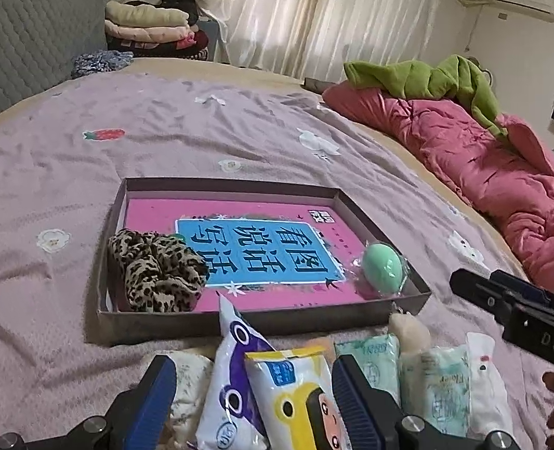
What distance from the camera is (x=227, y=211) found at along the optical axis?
0.39 m

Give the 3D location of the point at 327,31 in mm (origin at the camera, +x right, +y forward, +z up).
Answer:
(468, 2481, 1767)

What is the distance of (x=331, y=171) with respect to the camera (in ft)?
1.85

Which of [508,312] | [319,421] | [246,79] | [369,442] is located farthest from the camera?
[246,79]

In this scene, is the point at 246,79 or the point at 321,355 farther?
the point at 246,79

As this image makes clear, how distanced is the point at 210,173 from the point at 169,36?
1.54 meters

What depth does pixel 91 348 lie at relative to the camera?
0.599 feet

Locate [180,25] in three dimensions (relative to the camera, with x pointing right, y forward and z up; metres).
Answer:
(-0.520, 1.524, 1.177)

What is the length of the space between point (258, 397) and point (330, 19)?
3.03m

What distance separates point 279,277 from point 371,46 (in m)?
3.07

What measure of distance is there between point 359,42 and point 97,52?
229.4 cm

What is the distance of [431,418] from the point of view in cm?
16.6

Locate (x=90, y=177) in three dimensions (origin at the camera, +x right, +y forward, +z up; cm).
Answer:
(-24.9, 37.7, 7.3)

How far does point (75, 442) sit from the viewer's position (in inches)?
2.11

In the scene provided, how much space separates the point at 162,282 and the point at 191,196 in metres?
0.19

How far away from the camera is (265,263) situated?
31.8 cm

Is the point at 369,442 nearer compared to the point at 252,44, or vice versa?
the point at 369,442

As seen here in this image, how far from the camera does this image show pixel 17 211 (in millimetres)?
278

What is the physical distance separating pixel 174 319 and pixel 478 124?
1.14 m

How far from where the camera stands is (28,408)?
0.13 metres

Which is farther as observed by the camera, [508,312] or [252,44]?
[252,44]

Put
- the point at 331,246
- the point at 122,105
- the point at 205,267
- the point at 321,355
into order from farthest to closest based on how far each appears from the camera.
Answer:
1. the point at 122,105
2. the point at 331,246
3. the point at 205,267
4. the point at 321,355

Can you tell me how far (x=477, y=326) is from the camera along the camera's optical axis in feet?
1.06
